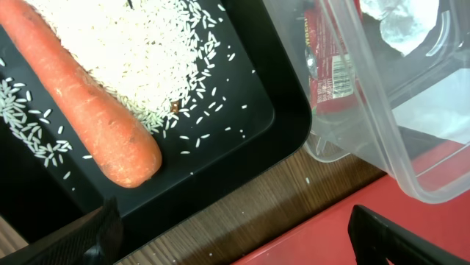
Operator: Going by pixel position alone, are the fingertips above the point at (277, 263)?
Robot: Yes.
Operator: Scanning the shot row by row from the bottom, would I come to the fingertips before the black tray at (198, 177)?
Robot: Yes.
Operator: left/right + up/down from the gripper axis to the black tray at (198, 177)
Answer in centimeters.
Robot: 2.8 cm to the left, 3.9 cm down.
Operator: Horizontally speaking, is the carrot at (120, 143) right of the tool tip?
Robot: No.
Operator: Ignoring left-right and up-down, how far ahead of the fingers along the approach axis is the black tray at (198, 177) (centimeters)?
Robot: 8.0 cm.
